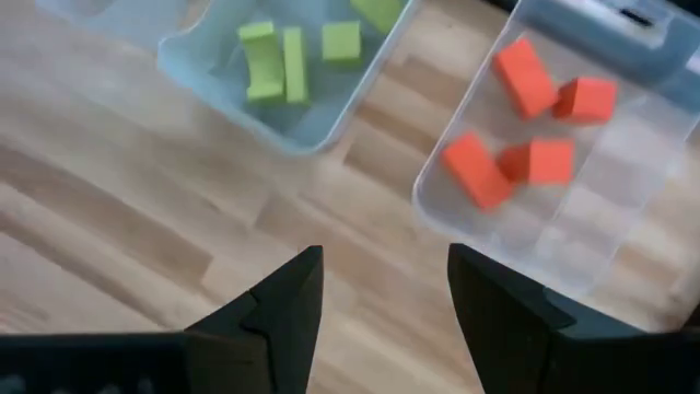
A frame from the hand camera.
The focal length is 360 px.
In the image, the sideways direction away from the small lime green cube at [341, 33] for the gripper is right.
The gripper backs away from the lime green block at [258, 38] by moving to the right.
